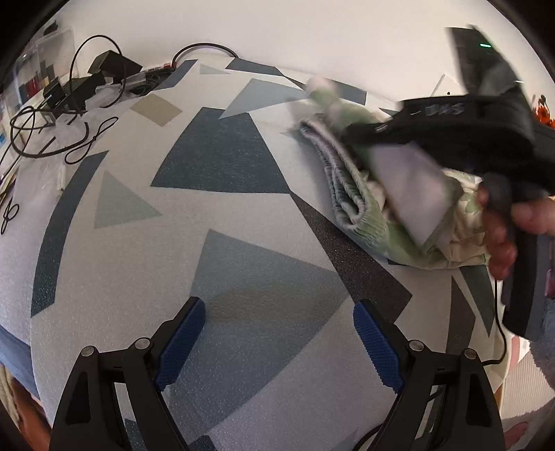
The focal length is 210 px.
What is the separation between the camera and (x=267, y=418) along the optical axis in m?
0.089

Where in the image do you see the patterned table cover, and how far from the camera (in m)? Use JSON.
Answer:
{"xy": [215, 156], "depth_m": 0.172}

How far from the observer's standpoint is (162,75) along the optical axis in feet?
0.889

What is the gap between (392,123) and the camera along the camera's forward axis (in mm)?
134

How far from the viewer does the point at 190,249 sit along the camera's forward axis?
130mm

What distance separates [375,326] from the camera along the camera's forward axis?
0.083 m

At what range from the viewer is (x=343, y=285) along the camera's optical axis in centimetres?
13.8

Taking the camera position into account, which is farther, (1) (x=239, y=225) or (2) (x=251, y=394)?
(1) (x=239, y=225)

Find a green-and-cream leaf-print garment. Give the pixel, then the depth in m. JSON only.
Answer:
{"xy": [357, 214], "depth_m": 0.149}

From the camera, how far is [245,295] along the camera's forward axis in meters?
0.123

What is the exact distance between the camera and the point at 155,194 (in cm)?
14.3

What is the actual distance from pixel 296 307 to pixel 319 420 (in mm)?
76

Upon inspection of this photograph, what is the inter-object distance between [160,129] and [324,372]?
0.256m

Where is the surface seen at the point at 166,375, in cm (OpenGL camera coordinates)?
(-4.1, -5.1, -6.0)

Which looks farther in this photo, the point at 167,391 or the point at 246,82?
the point at 246,82

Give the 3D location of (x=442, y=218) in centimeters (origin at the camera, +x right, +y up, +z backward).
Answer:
(13.2, 1.6, -13.2)

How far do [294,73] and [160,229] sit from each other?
39.0 centimetres

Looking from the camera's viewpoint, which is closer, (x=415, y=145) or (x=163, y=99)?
(x=415, y=145)

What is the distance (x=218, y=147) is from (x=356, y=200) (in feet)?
0.421
